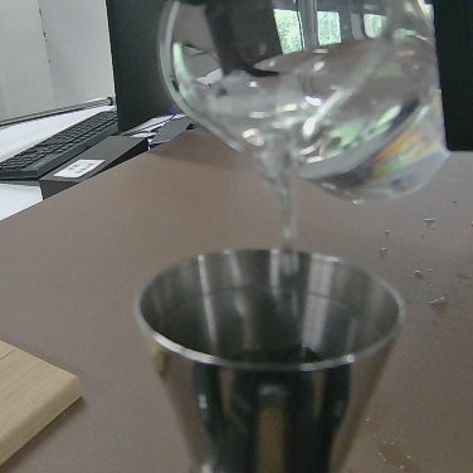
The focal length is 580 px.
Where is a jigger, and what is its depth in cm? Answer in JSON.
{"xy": [271, 341], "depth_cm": 12.4}
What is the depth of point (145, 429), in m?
0.365
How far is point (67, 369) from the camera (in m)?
0.425
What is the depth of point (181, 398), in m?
0.096
